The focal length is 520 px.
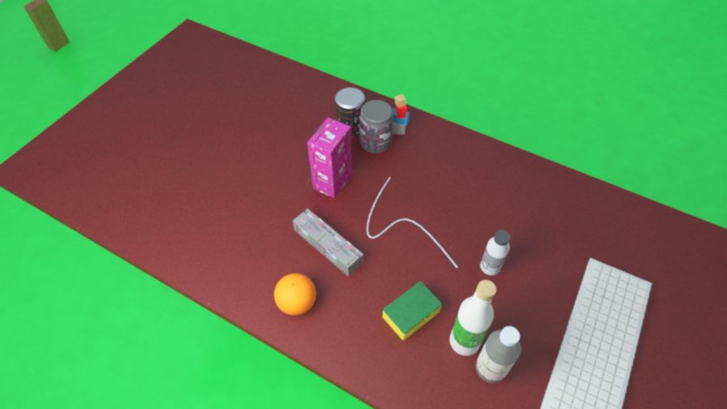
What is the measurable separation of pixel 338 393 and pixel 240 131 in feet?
3.267

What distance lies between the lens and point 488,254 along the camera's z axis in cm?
108.0

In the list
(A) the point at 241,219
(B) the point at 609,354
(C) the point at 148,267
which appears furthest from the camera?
(A) the point at 241,219

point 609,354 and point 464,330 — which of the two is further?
point 609,354

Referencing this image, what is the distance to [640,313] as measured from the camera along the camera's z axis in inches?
41.86

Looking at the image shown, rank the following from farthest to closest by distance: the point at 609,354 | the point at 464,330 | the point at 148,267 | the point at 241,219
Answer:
the point at 241,219
the point at 148,267
the point at 609,354
the point at 464,330

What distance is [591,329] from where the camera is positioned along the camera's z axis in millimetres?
1041

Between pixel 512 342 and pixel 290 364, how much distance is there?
1.194 meters

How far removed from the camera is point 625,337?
1.031 metres

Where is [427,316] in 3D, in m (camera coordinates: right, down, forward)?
(0.127, 0.224, 1.040)

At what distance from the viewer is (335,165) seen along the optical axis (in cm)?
117.4

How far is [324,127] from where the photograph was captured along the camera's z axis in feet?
3.810

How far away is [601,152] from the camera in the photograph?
2488mm

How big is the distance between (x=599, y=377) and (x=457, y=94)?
195.6cm

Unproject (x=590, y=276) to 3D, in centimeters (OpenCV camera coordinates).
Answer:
(48.2, 15.2, 111.0)

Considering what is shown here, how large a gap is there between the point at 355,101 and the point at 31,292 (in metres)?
1.622

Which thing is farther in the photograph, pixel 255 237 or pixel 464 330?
pixel 255 237

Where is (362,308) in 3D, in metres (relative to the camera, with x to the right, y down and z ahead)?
(-0.003, 0.217, 1.086)

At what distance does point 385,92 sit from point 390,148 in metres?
1.458

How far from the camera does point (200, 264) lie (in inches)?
45.17

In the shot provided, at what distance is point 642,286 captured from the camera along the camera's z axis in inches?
43.12

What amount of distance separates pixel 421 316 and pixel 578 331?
31.4 cm

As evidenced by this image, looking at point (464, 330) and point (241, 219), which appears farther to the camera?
point (241, 219)
